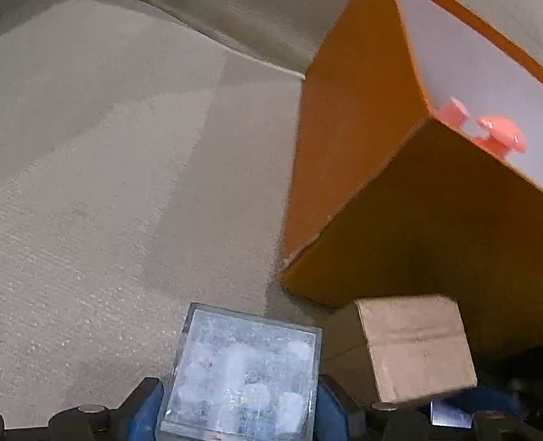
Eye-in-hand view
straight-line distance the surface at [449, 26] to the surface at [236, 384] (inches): 11.7
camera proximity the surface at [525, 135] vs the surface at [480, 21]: surface at [480, 21]
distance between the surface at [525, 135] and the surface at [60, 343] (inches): 14.8
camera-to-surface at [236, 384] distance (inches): 5.3
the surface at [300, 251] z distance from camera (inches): 8.8
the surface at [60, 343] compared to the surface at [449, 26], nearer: surface at [60, 343]
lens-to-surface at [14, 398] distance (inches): 6.0
